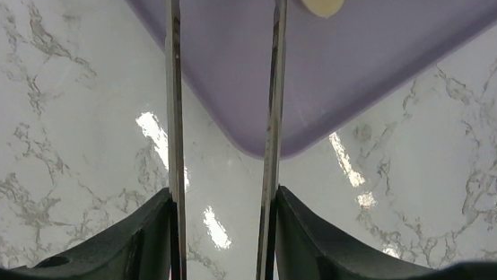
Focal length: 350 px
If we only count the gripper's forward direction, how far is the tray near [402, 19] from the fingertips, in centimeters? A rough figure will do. 12
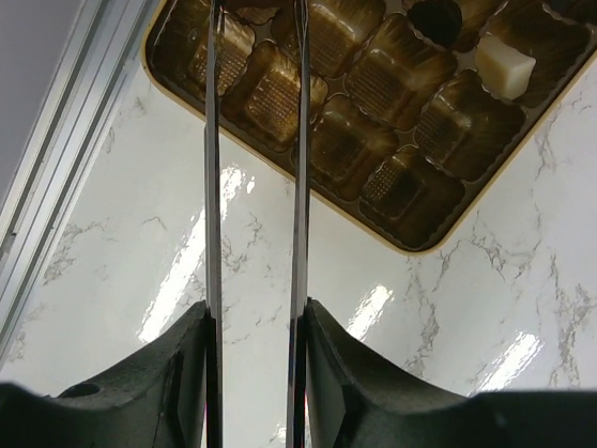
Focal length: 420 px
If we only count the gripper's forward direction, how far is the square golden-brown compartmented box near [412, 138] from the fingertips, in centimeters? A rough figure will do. 9
